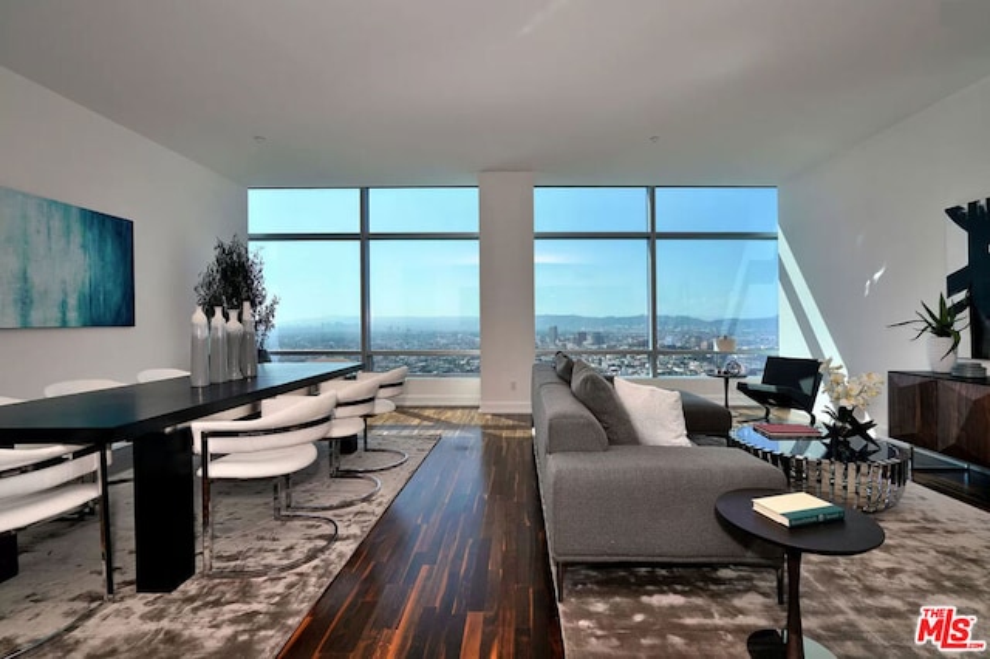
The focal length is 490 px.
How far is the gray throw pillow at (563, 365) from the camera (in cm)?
356.8
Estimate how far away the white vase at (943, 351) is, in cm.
401.2
